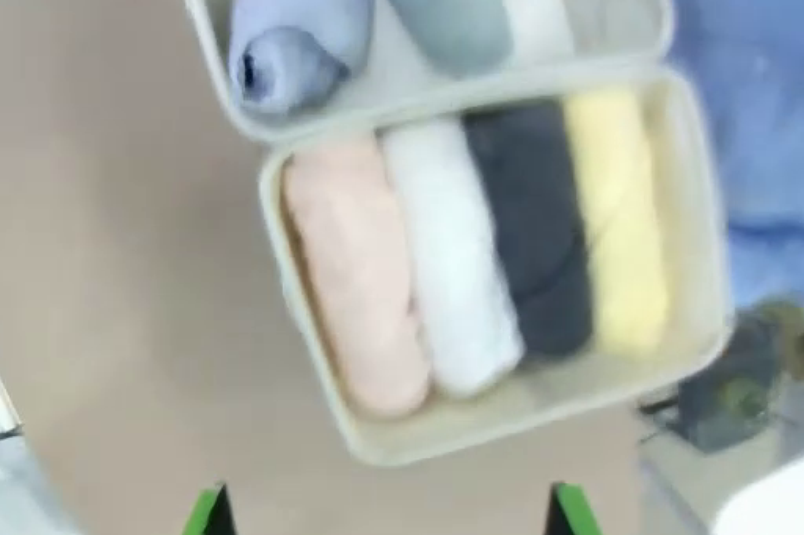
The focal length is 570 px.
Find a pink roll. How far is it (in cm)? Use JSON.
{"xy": [343, 206], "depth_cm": 35.4}
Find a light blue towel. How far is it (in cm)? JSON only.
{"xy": [302, 22], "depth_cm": 26.3}
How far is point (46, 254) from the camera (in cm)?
43.6
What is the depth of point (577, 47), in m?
0.401
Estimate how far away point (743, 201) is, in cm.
42.1
